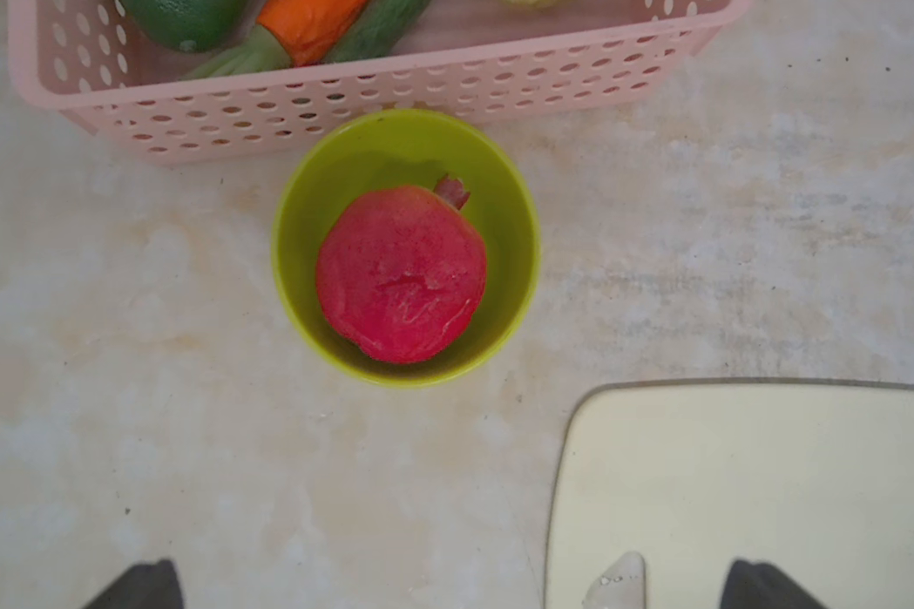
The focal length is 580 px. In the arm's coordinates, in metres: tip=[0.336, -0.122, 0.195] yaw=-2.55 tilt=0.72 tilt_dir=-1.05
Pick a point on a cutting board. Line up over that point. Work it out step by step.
Cutting board: pixel (800, 490)
Going straight down, the gripper lands at: (407, 459)
Gap right in the image: about 0.179 m
Gap up in the image: about -0.015 m
Image right, in the arm's axes = (cos(yaw), sin(yaw)) = (cos(-2.55), sin(-2.55)) = (-0.830, -0.558)
Image up, in the arm's axes = (-sin(yaw), cos(yaw)) = (0.558, -0.830)
Move = gap right * image right + gap up * image up = 0.179 * (-0.830, -0.558) + (-0.015) * (0.558, -0.830) = (-0.157, -0.087) m
Goal = tip + move = (0.336, -0.122) + (-0.157, -0.087) = (0.179, -0.209) m
Length of the move = sqrt((-0.157)^2 + (-0.087)^2) = 0.179 m
Lined up before moving (within 0.02 m)? 0.179 >= 0.02, so no
